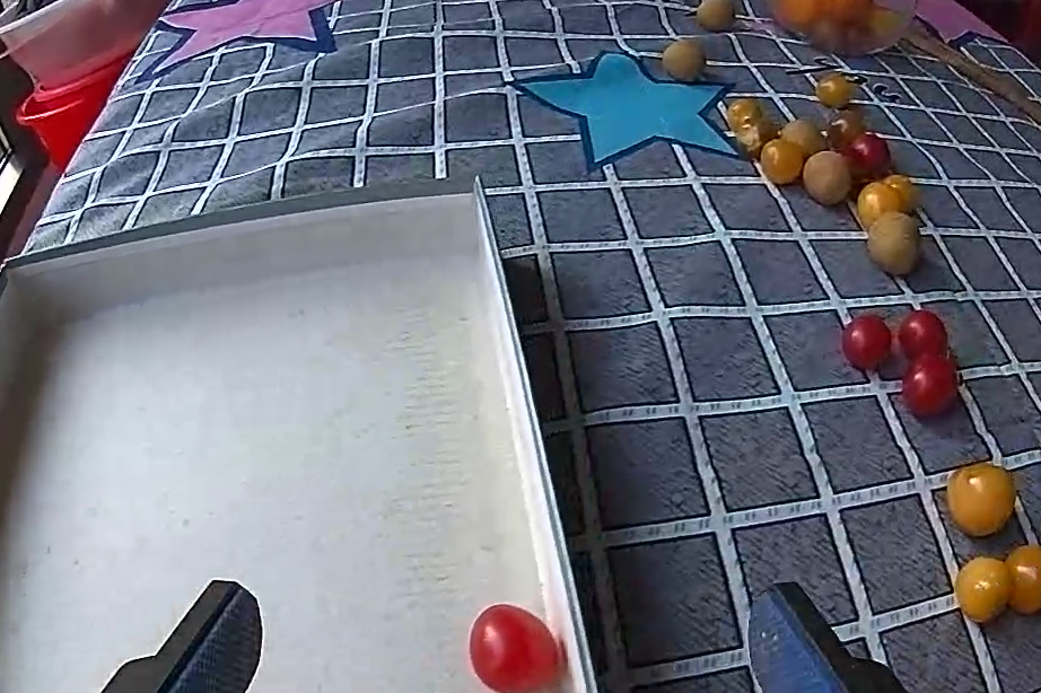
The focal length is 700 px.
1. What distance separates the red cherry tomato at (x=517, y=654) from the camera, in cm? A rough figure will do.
about 16 cm
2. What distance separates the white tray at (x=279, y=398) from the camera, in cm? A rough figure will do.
about 23 cm
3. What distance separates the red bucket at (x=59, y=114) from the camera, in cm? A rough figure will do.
about 92 cm
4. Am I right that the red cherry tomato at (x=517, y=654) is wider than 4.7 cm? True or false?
false
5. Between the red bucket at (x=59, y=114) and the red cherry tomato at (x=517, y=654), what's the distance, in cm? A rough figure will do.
about 119 cm
